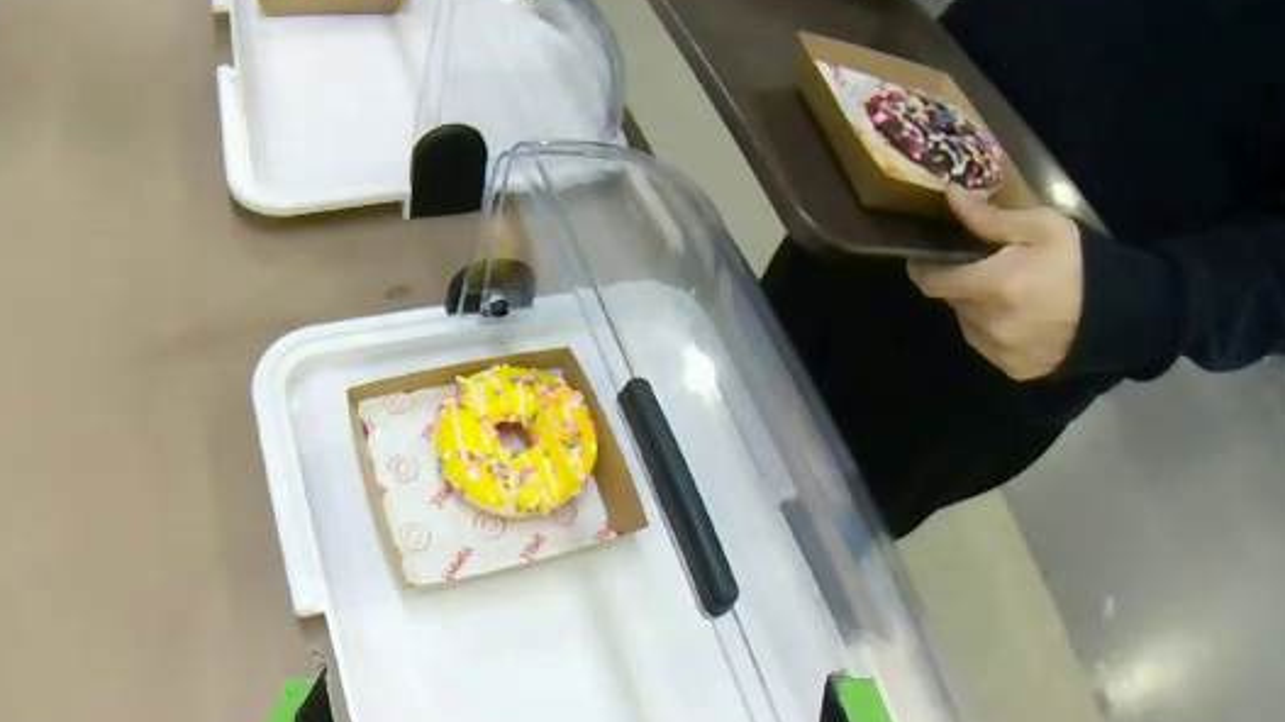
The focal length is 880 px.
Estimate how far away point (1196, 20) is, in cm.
40.3
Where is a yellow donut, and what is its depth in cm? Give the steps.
Position in the image: (501, 481)
Edges: (435, 440), (596, 440)
Apparent span = 596 - 435 = 161 px
True span ≈ 9.2 cm
Distance = focal length × true span / apparent span = 880 × 9.2 / 161 = 50.3 cm
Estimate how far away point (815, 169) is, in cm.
46.2
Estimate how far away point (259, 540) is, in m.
0.477
